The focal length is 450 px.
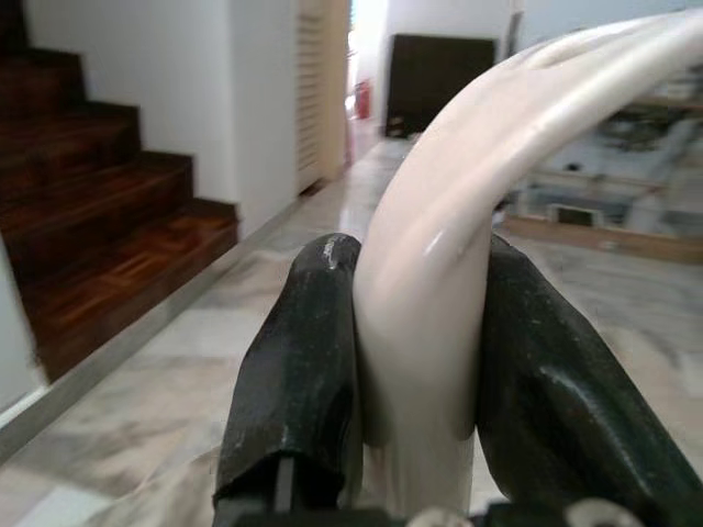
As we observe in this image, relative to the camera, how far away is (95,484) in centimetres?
88.0

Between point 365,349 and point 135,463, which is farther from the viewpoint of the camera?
point 135,463

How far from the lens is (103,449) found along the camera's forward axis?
94.5cm

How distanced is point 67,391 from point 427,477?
3.910 feet

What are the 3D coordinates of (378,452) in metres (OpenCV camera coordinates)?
(0.004, 0.032, 0.072)

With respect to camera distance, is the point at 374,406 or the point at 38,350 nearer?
the point at 374,406

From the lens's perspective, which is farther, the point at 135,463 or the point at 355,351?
the point at 135,463

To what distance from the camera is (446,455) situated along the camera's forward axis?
7.3 centimetres

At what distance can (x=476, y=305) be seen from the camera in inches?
2.42

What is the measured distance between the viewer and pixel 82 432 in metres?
0.980

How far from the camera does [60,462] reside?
916 millimetres

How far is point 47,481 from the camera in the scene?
2.894 ft

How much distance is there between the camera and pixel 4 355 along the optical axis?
879 mm

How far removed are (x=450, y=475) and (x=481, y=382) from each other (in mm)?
21

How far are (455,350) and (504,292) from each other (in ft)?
0.036

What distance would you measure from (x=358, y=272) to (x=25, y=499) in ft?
3.637

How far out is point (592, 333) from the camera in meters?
0.060

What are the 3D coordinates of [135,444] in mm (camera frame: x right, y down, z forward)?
(-472, 407, 959)

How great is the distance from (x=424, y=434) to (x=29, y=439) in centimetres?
118.4

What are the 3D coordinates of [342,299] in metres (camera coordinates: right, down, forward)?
(-0.002, 0.006, 0.067)
